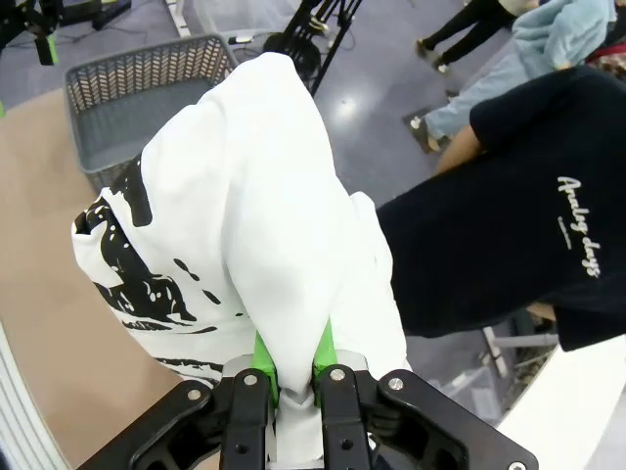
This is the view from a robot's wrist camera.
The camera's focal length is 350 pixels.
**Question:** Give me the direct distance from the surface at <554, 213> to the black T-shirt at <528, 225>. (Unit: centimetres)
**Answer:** 4.9

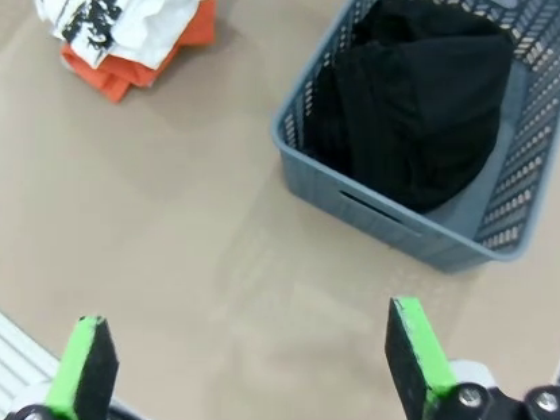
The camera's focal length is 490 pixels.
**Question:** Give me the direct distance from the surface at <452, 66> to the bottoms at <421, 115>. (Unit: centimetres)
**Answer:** 4.8

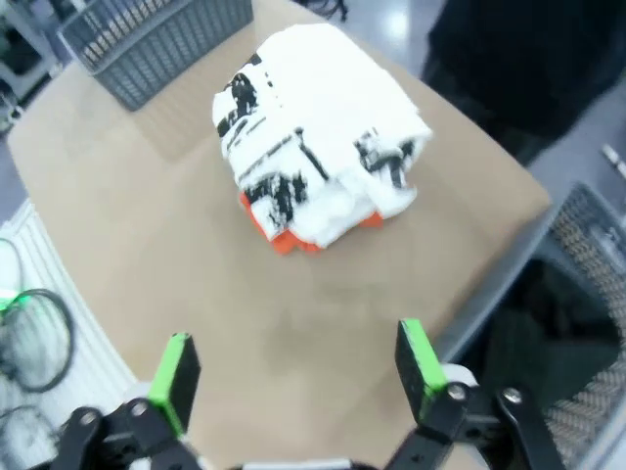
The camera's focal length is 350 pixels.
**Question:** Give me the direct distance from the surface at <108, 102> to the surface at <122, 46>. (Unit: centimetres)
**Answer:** 13.9

